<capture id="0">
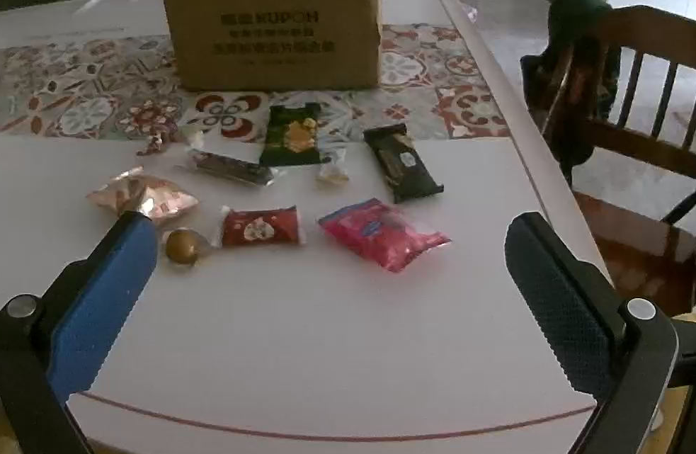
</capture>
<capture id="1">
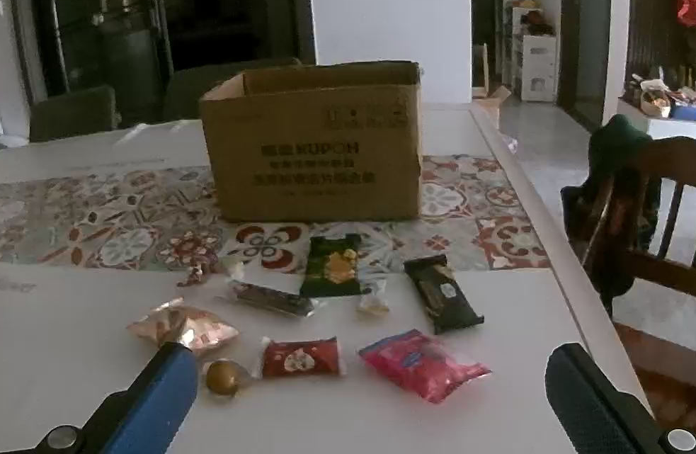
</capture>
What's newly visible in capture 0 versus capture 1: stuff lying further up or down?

down

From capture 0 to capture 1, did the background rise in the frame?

no

